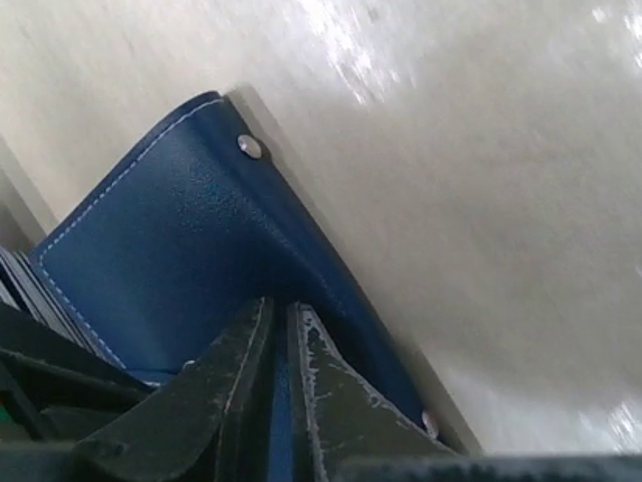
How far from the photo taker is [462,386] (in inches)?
5.83

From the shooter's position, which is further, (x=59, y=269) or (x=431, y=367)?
(x=59, y=269)

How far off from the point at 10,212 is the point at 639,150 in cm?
18.7

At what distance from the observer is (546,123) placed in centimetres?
12.1

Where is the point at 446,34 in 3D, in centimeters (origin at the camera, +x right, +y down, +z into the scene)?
(2.4, -3.9, 12.5)

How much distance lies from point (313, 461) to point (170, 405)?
0.028 m

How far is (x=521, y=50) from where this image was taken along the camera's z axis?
0.390 ft

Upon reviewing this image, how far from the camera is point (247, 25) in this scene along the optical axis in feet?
0.484

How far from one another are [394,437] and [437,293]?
0.069 metres

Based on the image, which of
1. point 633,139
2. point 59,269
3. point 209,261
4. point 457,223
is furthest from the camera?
point 59,269

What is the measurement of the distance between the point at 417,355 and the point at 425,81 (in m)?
0.061

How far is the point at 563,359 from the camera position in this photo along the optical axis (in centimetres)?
13.4

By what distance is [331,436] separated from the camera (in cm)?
7.8

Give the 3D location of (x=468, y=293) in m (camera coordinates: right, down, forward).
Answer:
(0.031, 0.011, 0.140)

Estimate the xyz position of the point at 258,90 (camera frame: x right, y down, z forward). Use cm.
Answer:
(-1.4, -3.4, 15.1)

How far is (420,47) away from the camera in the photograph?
0.128 m

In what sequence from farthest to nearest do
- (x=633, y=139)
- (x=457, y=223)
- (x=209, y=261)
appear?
(x=209, y=261) > (x=457, y=223) > (x=633, y=139)

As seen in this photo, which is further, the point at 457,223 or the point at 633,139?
the point at 457,223

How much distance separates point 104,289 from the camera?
181 mm

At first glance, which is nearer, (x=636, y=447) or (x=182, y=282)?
(x=636, y=447)

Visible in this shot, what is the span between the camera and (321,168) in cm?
14.9

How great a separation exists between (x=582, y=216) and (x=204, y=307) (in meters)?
0.091

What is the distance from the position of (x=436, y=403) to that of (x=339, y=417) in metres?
0.073
